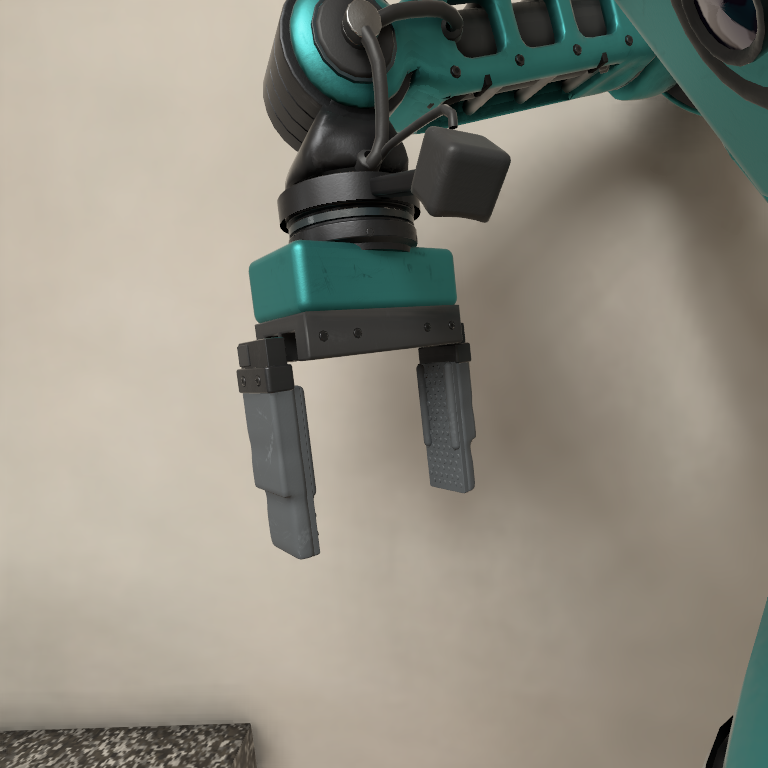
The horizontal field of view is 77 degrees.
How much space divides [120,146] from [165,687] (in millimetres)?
548

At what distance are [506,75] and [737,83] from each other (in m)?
0.165

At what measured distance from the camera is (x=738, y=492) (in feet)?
1.413

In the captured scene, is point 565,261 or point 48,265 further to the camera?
point 48,265

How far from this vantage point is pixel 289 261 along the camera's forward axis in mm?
197

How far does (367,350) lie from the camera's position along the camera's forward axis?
21.5 cm

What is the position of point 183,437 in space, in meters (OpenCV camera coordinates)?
(-0.200, 0.053, 0.477)

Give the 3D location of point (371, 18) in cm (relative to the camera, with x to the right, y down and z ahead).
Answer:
(-0.5, -14.9, 19.5)

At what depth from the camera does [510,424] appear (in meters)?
0.445

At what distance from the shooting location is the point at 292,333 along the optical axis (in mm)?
217

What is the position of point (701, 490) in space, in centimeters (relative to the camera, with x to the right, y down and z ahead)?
(28.7, 9.6, 43.4)

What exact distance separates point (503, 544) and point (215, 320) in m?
0.350

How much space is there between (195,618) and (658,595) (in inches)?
17.86

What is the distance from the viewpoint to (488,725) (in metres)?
0.473

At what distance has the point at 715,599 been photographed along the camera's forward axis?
0.441 meters

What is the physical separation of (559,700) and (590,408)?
285 millimetres

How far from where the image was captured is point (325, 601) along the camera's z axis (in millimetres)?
478

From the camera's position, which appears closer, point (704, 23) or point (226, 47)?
point (704, 23)

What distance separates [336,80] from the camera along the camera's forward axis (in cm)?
20.4

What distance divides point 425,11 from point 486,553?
416 millimetres

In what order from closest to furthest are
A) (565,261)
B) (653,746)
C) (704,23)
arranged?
(704,23), (565,261), (653,746)

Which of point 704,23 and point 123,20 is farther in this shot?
point 123,20

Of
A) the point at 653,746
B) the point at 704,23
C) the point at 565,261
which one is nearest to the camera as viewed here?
the point at 704,23
